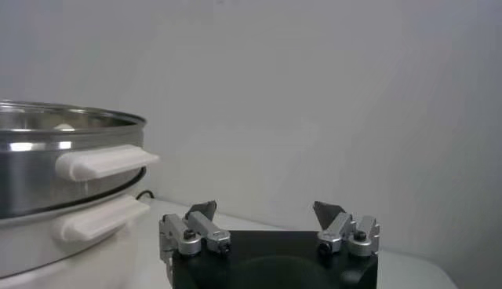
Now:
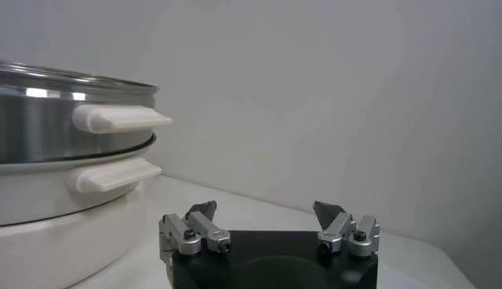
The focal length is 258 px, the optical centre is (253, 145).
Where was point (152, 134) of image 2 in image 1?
[141, 168]
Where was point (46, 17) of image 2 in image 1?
[37, 48]
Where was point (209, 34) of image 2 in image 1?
[198, 60]
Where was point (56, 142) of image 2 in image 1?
[39, 193]
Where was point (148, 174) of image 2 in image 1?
[137, 214]
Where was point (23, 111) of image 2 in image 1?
[6, 167]
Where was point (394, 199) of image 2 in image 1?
[389, 217]
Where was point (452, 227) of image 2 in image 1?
[448, 242]
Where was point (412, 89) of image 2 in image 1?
[399, 107]
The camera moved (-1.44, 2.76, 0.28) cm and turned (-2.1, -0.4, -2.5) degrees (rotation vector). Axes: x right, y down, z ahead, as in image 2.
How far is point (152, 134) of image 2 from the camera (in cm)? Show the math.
Same point in image 1: (141, 168)
Lens distortion: small
Corrected for the turn = (141, 168) rotated by (2.1, 0.4, 2.5) degrees = (143, 154)
Parallax in y = 154 − 134 = 20 px
Pixels from centre = 154 − 145 = 9 px
Depth = (focal length × move down − pixels from centre × move ahead) / parallax = (258 × 2.76 − 9 × 0.28) / 20 = (712.08 − 2.52) / 20 = 709.56 / 20 = 35.5 cm
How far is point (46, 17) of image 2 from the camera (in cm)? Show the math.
Same point in image 1: (37, 48)
Lens distortion: small
Corrected for the turn = (37, 48) rotated by (2.1, 0.4, 2.5) degrees = (41, 28)
Parallax in y = 28 − 17 = 11 px
Pixels from centre = 28 − 145 = -117 px
Depth = (focal length × move down − pixels from centre × move ahead) / parallax = (258 × 2.76 − (-117) × 0.28) / 11 = (712.08 − (-32.76)) / 11 = 744.84 / 11 = 67.7 cm
